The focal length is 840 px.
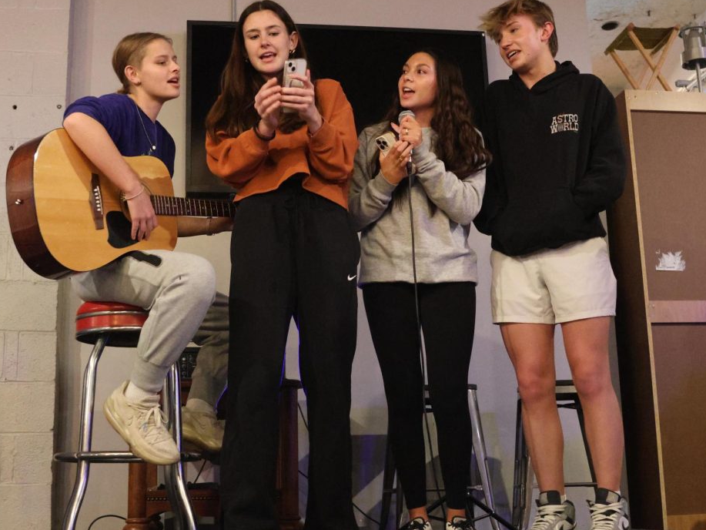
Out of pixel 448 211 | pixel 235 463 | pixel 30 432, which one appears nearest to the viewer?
pixel 235 463

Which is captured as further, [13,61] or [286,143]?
[13,61]

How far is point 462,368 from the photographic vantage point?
7.29 ft

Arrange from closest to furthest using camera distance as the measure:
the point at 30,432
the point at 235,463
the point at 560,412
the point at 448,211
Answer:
the point at 235,463, the point at 448,211, the point at 30,432, the point at 560,412

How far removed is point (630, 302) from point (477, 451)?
37.5 inches

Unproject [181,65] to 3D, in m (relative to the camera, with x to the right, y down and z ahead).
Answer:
(-0.73, -0.85, 3.52)

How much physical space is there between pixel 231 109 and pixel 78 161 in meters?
0.42

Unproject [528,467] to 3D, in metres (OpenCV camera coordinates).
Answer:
(0.63, 0.73, 3.02)

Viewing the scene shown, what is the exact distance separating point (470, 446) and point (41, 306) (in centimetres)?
179

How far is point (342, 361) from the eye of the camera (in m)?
2.03

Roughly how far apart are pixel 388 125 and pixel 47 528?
1.88 meters

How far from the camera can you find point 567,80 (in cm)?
245

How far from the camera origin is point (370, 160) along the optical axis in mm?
2406

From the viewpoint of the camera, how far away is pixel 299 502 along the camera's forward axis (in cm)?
304

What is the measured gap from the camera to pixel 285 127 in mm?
2107

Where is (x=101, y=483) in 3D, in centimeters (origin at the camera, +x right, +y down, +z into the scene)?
(-96, 83, 317)

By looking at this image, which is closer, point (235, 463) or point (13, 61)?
point (235, 463)

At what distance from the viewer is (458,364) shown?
2.22 metres

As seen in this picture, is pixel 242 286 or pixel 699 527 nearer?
pixel 242 286

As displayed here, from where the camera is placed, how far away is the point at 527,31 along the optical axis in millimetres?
2477

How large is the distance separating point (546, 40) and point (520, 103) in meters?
0.22

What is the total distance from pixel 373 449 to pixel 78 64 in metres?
2.00

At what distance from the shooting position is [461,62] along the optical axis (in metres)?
3.69
